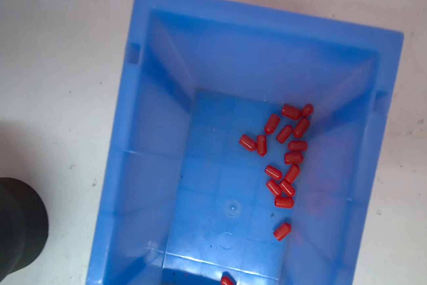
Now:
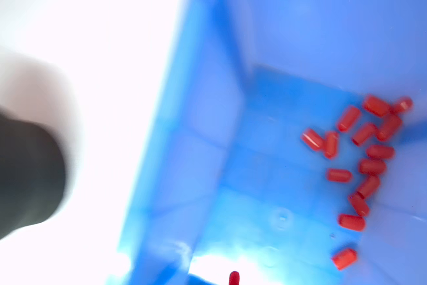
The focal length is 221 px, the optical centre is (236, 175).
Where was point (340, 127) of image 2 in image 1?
[266, 131]
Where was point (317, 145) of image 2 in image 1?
[251, 146]
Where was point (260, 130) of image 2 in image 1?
[206, 141]
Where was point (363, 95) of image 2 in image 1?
[280, 104]
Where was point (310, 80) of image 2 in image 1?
[239, 97]
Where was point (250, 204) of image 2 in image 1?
[205, 201]
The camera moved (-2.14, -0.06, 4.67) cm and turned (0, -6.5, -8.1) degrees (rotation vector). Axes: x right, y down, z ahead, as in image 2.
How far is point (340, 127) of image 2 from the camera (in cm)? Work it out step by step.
Same point in image 1: (266, 131)
Lens distortion: small
With the camera's turn undone = (266, 131) rotated by (0, 6.5, 8.1) degrees = (298, 137)
Shift in x = 298 − 340 = -42 px
Pixels from centre = 298 − 236 = 62 px
Depth = (focal length × move right − pixels from centre × move ahead) / shift = (221 × (-2.14) − 62 × 4.67) / (-42) = (-472.94 − 289.54) / (-42) = -762.48 / (-42) = 18.2 cm
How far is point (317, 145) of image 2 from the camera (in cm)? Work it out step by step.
Same point in image 1: (251, 146)
Lens distortion: small
With the camera's turn undone = (251, 146) rotated by (0, 6.5, 8.1) degrees = (280, 150)
Shift in x = 280 − 317 = -37 px
Pixels from centre = 280 − 236 = 44 px
Depth = (focal length × move right − pixels from centre × move ahead) / shift = (221 × (-2.14) − 44 × 4.67) / (-37) = (-472.94 − 205.48) / (-37) = -678.42 / (-37) = 18.3 cm
